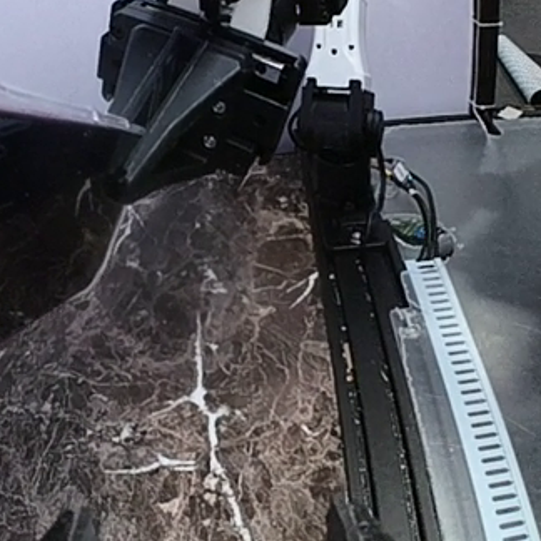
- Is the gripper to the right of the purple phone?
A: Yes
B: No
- A
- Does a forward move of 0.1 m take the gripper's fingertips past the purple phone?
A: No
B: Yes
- B
